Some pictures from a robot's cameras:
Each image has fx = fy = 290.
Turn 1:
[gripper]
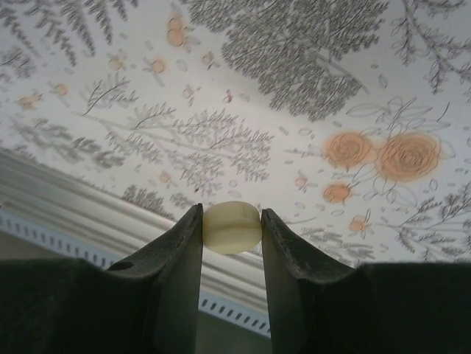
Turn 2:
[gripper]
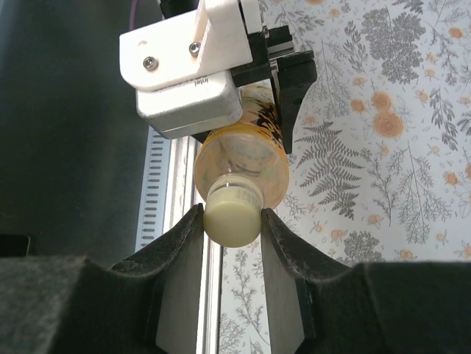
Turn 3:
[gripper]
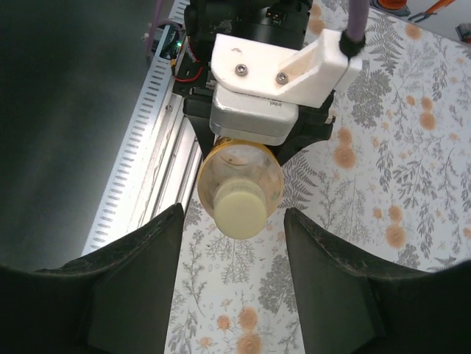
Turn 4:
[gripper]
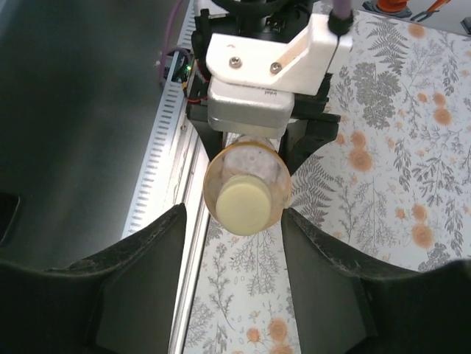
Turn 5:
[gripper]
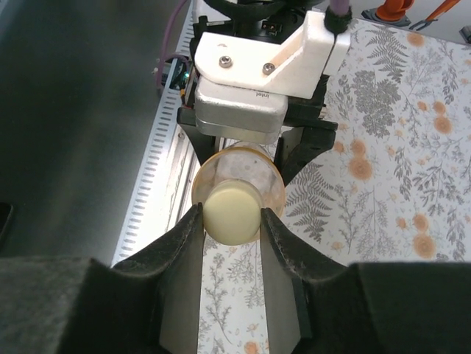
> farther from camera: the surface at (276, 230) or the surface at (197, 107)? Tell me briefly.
Probably the surface at (197, 107).
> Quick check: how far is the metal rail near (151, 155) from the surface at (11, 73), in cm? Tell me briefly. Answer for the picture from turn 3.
My estimate is 25.6 cm.
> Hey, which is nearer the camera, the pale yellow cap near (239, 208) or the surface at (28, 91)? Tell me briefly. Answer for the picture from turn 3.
The pale yellow cap near (239, 208), by the look of it.
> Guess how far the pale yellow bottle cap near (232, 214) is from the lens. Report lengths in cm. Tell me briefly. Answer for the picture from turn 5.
It's about 14.1 cm away.
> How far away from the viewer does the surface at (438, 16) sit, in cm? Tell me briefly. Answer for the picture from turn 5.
68.7 cm.
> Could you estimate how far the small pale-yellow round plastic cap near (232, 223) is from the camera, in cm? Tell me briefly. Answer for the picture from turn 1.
I'd say 13.7 cm.
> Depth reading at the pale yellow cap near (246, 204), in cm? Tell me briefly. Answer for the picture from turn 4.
Looks like 15.2 cm.
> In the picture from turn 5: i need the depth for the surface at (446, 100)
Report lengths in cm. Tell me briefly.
The depth is 61.3 cm.
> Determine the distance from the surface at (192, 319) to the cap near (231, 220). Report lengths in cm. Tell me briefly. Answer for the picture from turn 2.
5.1 cm
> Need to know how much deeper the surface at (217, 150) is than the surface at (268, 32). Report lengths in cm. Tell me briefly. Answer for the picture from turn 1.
About 5.3 cm.
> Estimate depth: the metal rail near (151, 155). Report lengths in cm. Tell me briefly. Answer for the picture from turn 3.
It's 47.7 cm away.
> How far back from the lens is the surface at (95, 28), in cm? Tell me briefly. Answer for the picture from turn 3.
That's 50.4 cm.
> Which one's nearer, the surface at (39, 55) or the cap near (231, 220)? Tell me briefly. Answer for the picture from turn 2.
The cap near (231, 220) sits closer.
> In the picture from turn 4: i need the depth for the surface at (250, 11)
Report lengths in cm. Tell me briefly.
About 19.0 cm.
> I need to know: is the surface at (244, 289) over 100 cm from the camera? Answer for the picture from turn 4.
No
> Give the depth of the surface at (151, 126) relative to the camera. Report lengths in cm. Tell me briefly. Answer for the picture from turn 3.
The surface at (151, 126) sits about 48.7 cm away.
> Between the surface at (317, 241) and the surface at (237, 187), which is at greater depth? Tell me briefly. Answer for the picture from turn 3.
Looks like the surface at (237, 187).
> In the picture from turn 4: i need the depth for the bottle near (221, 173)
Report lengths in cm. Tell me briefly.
About 18.2 cm.
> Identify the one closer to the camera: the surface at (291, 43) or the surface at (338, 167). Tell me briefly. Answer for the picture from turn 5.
Pretty sure it's the surface at (291, 43).
